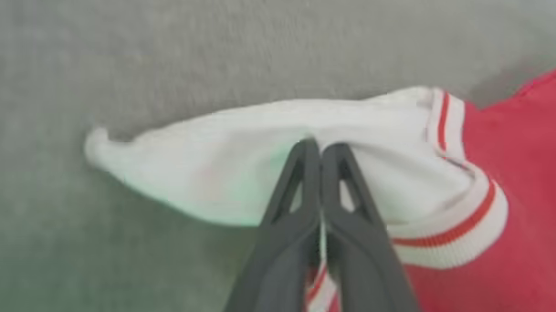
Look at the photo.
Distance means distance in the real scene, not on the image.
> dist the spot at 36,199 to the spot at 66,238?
About 1.4cm apart.
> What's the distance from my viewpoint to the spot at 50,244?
Roughly 13.4cm from the viewpoint.
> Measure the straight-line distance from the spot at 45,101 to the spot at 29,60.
Looks like 1.7cm.
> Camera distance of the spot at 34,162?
Roughly 14.1cm from the viewpoint.
